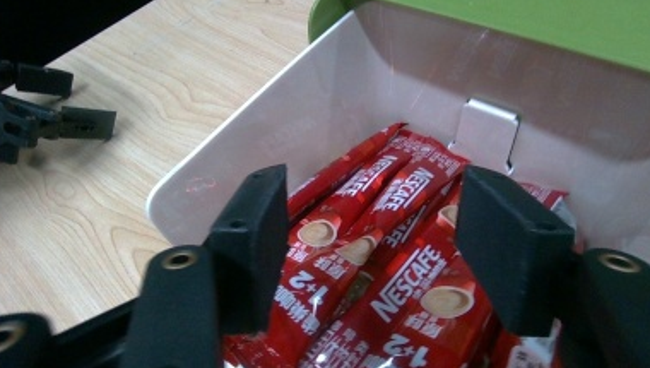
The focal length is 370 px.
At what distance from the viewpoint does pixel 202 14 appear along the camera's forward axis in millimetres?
417

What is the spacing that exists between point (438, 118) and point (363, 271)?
0.101m

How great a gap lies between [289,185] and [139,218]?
0.144m

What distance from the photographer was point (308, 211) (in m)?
0.162

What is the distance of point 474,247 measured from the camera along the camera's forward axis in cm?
9.1

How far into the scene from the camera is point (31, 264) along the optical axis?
25.1 centimetres

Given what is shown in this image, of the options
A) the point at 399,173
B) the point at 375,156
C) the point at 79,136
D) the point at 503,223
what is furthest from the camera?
the point at 79,136

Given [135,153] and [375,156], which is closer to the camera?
[375,156]

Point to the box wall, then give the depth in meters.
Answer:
(317, 101), 0.166 meters

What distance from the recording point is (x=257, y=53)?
1.167 ft

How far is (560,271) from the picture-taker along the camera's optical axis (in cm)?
6.9

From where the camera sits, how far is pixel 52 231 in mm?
265

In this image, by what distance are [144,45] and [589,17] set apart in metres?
0.405

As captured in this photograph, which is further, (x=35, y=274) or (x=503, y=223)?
(x=35, y=274)

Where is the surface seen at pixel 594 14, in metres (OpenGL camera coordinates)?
(0.092, 0.058, -0.122)

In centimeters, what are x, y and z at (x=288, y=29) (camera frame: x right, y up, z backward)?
(-3.7, 15.5, -37.2)

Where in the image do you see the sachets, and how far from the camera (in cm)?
(402, 288), 12.9 cm

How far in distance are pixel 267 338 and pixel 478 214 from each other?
0.069m

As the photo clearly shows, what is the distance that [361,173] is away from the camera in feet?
0.587
